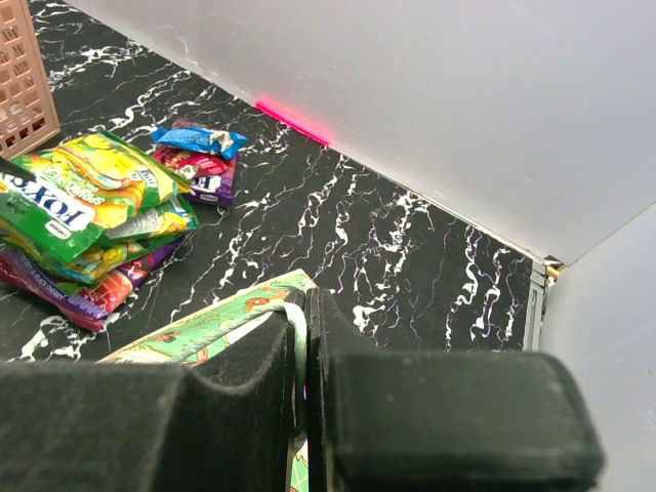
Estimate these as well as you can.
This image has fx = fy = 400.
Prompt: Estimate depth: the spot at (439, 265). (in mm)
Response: 636 mm

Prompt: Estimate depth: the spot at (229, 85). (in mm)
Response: 752 mm

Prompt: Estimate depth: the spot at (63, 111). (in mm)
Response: 599 mm

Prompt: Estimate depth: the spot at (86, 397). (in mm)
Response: 32 mm

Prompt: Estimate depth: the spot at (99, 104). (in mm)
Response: 631 mm

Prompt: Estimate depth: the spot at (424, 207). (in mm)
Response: 711 mm

